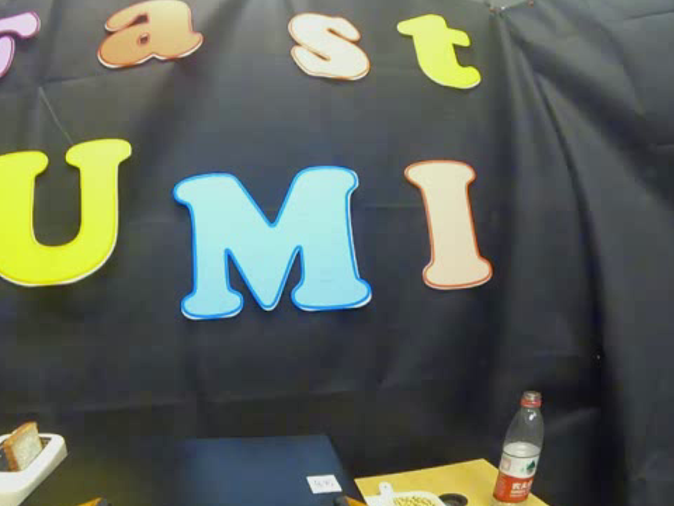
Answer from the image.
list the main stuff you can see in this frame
letter cutouts, black backdrop, toaster with bread, clear bottle, dark blue surface, white perforated item, small white label
Would you say pixel (284,402) sits under 520 mm away from the camera? Answer in JSON.
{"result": false}
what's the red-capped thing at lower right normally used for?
holding a drink
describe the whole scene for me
Large colorful letter cutouts are stuck on a wrinkled black backdrop that fills most of the view. Along the bottom edge there's a white toaster with bread on the left, a dark blue surface with a small white label in the middle, and a yellowish wooden surface on the right. A clear bottle with a red cap and a white perforated item sit on the wooden surface.
Tell me the distance from the viewpoint to pixel (282,391). Use millimeters. Answer in JSON.
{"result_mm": 787}
For the plastic bottle seen at (518,456) and the white pop-up toaster seen at (6,478), how much farther from the camera is the first? Use millimeters. Answer in JSON.
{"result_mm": 221}
